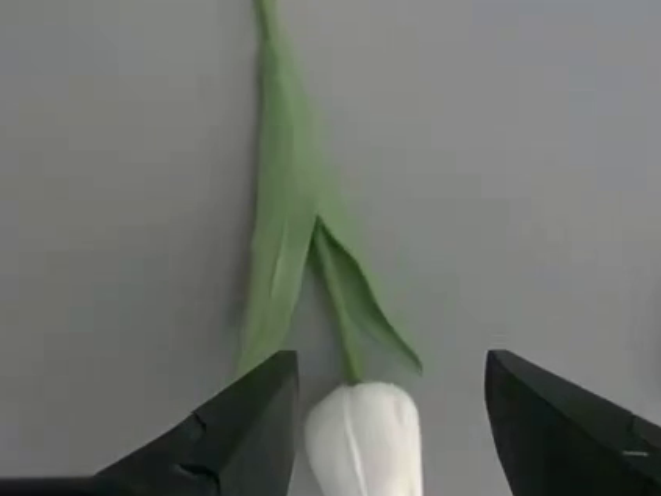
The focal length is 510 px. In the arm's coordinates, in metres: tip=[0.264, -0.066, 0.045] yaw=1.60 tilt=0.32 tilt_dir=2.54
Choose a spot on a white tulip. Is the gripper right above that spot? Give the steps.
White tulip: at (368, 457)
Going straight down, the gripper lands at: (351, 329)
Gap right in the image: about 0.001 m
Gap up in the image: about -0.032 m
Image right, in the arm's axes = (cos(yaw), sin(yaw)) = (cos(1.60), sin(1.60)) = (-0.029, 1.000)
Image up, in the arm's axes = (-sin(yaw), cos(yaw)) = (-1.000, -0.029)
Move = gap right * image right + gap up * image up = 0.001 * (-0.029, 1.000) + (-0.032) * (-1.000, -0.029) = (0.032, 0.002) m
New position = tip + move = (0.264, -0.066) + (0.032, 0.002) = (0.296, -0.064) m
Distance to move = sqrt(0.032^2 + 0.002^2) = 0.032 m
Lined up (within 0.02 m)? 0.032 >= 0.02, so no
